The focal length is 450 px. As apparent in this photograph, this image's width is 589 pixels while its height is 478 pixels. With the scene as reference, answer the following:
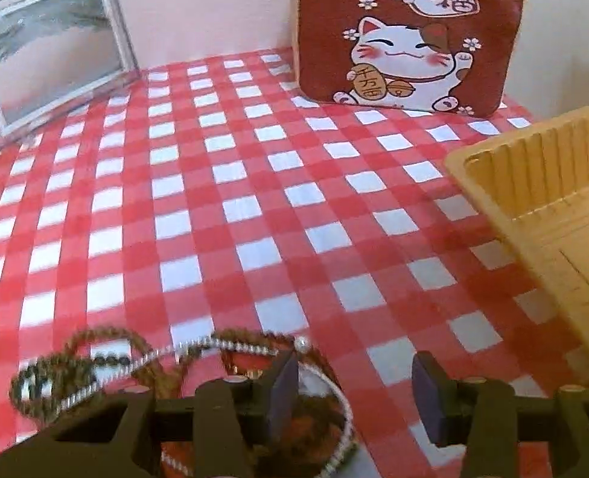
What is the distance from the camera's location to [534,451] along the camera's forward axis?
0.182 metres

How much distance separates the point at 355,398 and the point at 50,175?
361 mm

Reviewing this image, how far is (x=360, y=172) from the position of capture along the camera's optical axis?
15.01 inches

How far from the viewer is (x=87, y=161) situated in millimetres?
416

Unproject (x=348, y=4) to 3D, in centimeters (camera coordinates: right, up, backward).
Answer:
(4.8, 24.0, -41.2)

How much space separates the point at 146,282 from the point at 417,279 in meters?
0.183

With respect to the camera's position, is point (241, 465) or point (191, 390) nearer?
point (241, 465)

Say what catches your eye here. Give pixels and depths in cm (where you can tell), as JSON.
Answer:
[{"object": "red lucky-cat cushion", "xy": [405, 7], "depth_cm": 40.2}, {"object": "yellow plastic tray", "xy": [562, 182], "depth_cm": 31.6}, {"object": "silvery chain", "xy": [152, 363]}]

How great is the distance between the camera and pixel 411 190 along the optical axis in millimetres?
359

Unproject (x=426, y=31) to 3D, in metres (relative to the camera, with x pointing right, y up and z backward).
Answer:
(0.129, 0.214, -0.411)

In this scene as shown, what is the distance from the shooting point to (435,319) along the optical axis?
263 mm

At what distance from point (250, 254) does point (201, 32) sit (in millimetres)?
431

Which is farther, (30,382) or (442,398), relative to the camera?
(30,382)

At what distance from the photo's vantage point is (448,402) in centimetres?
8.8

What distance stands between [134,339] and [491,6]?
432mm

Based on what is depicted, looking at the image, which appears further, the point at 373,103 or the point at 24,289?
the point at 373,103

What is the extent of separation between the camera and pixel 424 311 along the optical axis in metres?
0.268

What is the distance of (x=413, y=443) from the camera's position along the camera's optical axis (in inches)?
8.01
